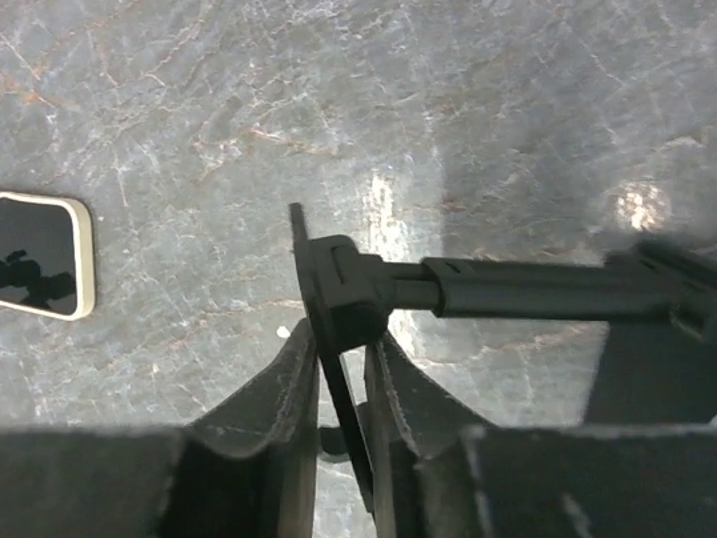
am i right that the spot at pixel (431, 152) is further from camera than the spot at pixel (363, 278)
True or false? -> true
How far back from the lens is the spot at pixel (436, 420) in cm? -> approximately 8.0 cm
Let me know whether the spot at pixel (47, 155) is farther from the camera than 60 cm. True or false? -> false
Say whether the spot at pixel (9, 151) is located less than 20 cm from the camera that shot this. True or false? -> false
